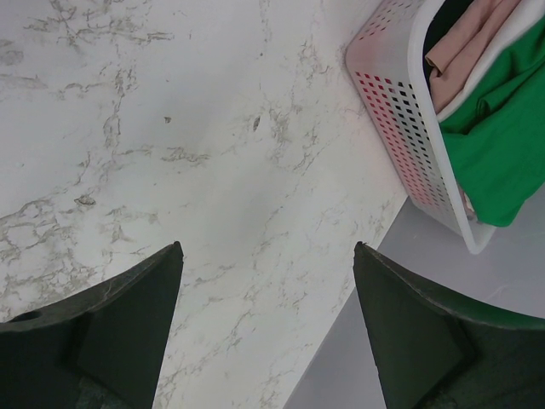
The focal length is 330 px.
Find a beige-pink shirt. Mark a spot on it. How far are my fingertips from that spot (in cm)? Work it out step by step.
Where the fingertips would meet: at (266, 251), depth: about 14.9 cm
Beige-pink shirt: at (468, 47), depth: about 29.2 cm
Ahead = object depth - fingertip depth = 29.2 - 14.9 = 14.3 cm
Right of the fingertips: about 17.7 cm
Down from the fingertips: about -16.1 cm
Distance = sqrt(ahead^2 + right^2 + down^2) = sqrt(14.3^2 + 17.7^2 + (-16.1)^2) = 27.9 cm
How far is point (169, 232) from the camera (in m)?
0.273
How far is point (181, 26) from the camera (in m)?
0.237
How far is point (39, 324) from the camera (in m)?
0.065
